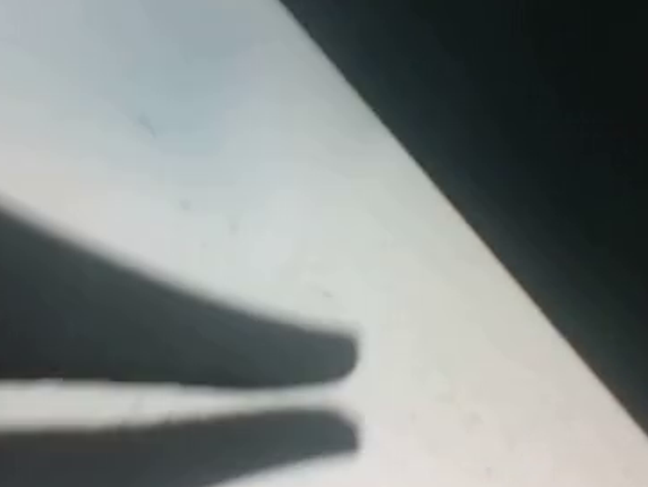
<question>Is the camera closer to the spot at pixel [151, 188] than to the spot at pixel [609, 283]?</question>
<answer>no</answer>
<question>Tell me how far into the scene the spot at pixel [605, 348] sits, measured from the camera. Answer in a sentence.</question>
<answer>From the look of it, the spot at pixel [605, 348] is 18.1 centimeters from the camera.</answer>
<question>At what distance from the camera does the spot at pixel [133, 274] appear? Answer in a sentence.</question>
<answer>The camera is separated from the spot at pixel [133, 274] by 21.7 centimeters.</answer>
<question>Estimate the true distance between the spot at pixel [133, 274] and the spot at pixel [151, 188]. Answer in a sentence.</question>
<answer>The spot at pixel [133, 274] and the spot at pixel [151, 188] are 1.8 centimeters apart.</answer>
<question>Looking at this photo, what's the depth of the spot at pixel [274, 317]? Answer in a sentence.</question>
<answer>The spot at pixel [274, 317] is at a depth of 20.7 centimeters.</answer>
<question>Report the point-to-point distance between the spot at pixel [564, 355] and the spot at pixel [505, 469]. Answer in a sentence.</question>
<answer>The spot at pixel [564, 355] and the spot at pixel [505, 469] are 2.5 centimeters apart.</answer>
